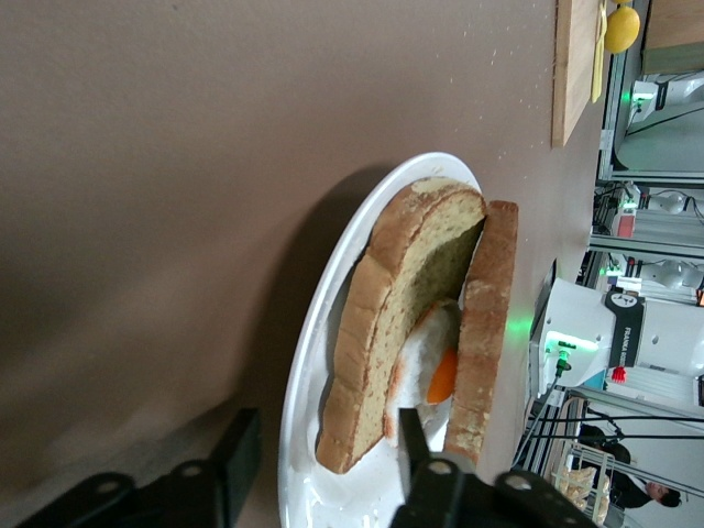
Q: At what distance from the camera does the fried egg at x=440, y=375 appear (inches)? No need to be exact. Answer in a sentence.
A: The camera is 9 inches from the fried egg at x=440, y=375.
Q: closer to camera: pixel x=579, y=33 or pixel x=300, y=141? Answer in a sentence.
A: That would be pixel x=300, y=141.
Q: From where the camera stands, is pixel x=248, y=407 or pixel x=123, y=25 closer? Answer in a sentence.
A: Pixel x=123, y=25 is the nearer one.
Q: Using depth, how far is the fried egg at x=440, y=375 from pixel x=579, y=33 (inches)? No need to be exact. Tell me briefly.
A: Somewhere around 23 inches.
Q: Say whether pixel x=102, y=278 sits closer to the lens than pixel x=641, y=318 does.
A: Yes.
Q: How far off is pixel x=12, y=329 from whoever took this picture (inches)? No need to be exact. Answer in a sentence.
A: It's roughly 4 inches from the lens.
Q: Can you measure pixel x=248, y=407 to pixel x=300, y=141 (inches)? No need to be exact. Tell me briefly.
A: About 4 inches apart.
